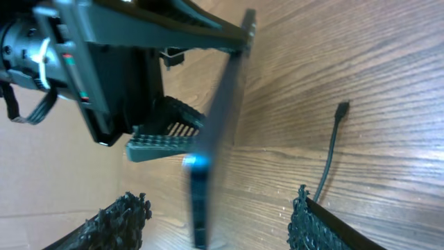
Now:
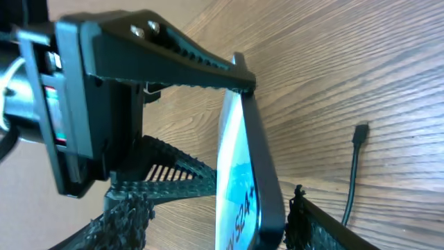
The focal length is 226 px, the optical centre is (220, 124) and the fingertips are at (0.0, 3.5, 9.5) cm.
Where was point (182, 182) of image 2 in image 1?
[192, 137]
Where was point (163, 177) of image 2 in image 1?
[177, 133]
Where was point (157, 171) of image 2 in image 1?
[173, 127]
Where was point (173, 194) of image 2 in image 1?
[181, 147]
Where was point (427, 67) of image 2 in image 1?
[400, 54]
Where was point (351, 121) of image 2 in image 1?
[335, 100]
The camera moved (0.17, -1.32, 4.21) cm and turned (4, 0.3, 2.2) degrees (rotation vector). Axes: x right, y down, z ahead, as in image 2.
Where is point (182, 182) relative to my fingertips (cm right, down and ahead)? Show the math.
Same point in image 1: (192, 137)
Lens distortion: small
With the camera's turn undone = (192, 137) rotated by (-4, -0.3, -2.2) degrees = (191, 154)
Disparity in y = 154 - 182 = -28 px
Pixels from centre = 154 - 124 = 30 px
Depth = (focal length * move down - pixels from centre * move ahead) / disparity = (226 * (-1.32) - 30 * 4.21) / (-28) = (-298.32 - 126.3) / (-28) = -424.62 / (-28) = 15.2 cm
Right of the camera = (x - centre x) * depth / focal length = (182 - 220) * 15.2 / 226 = -2.6 cm
Down from the camera = (y - centre y) * depth / focal length = (182 - 124) * 15.2 / 226 = 3.9 cm
Offset = (right, down, depth) - fingertips = (-2.6, 3.9, 15.2) - (0.0, 3.5, 9.5) = (-2.6, 0.4, 5.7) cm
Between the fingers? no
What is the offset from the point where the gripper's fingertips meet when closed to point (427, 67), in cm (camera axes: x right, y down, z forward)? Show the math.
Same point in image 1: (400, 54)
Lens distortion: small
With the camera's turn undone = (400, 54) rotated by (-4, -0.3, -2.2) degrees = (392, 65)
Disparity in x = 392 - 427 = -35 px
Pixels from centre = 392 - 220 = 172 px
Depth = (focal length * move right - pixels from centre * move ahead) / disparity = (226 * 0.17 - 172 * 4.21) / (-35) = (38.42 - 724.12) / (-35) = -685.7 / (-35) = 19.6 cm
Right of the camera: about 18.2 cm
Down from the camera: about -4.9 cm
Offset = (right, down, depth) - fingertips = (18.2, -4.9, 19.6) - (0.0, 3.5, 9.5) = (18.2, -8.4, 10.1) cm
Between the fingers? no
